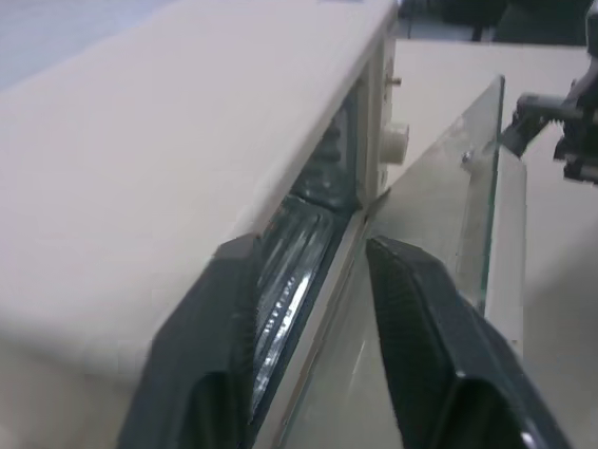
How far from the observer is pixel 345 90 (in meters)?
0.187

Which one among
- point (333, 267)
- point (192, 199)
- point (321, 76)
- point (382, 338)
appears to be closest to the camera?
point (382, 338)

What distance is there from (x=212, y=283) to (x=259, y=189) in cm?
5.3

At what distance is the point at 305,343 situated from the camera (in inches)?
9.59

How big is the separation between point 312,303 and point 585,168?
0.573 ft

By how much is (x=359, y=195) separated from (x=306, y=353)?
14.0 cm

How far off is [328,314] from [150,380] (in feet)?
0.705

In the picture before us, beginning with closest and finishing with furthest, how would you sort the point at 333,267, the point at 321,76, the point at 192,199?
the point at 192,199
the point at 321,76
the point at 333,267

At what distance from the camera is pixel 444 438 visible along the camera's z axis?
0.064 meters

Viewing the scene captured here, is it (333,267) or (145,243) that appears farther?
(333,267)

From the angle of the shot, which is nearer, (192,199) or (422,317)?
(422,317)

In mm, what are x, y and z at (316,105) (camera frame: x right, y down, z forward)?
(7, -48, 168)

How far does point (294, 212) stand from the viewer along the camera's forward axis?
13.41 inches

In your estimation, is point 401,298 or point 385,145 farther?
point 385,145

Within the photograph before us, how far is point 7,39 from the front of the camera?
462 millimetres

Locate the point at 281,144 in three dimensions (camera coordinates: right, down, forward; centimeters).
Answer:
(-0.6, -2.8, 14.7)

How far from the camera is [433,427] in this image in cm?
6.4

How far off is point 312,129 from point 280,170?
35 millimetres

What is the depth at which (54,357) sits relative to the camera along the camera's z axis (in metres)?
0.091

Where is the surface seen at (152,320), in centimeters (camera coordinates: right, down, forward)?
(-3.3, 2.2, 9.2)

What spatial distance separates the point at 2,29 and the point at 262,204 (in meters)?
0.515

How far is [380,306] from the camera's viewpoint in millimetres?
90

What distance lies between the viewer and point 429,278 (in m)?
0.073
